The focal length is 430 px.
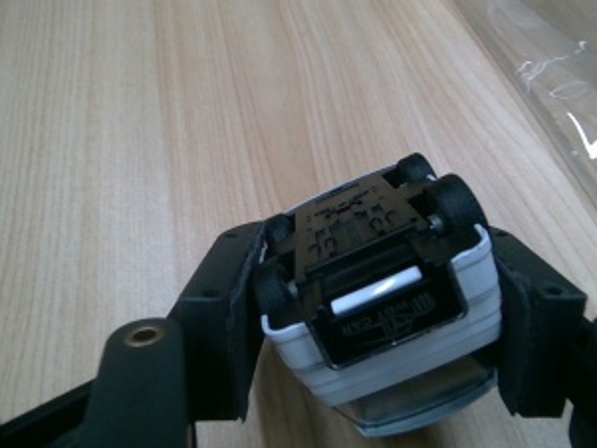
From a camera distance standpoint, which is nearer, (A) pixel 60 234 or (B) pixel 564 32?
(A) pixel 60 234

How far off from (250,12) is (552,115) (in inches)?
5.19

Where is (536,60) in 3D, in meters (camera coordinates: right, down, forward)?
(0.095, -0.065, 0.165)

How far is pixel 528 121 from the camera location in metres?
0.147

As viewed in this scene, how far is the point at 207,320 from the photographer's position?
71 millimetres

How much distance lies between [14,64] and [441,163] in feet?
0.564

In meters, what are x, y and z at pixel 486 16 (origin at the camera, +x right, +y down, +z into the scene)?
(0.082, -0.090, 0.182)

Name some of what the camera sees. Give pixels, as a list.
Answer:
- small white toy car (383, 292)

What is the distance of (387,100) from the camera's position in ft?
0.518

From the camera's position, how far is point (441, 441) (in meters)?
0.099

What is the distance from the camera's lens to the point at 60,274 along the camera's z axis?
12.9 cm

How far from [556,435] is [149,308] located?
0.347 ft

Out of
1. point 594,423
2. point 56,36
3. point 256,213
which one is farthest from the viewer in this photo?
point 56,36

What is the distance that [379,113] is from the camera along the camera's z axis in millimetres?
154

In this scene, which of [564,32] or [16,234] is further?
[564,32]

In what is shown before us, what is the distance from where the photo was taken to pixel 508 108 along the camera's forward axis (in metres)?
0.152

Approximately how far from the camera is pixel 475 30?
177 mm

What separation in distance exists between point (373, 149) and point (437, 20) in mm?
80
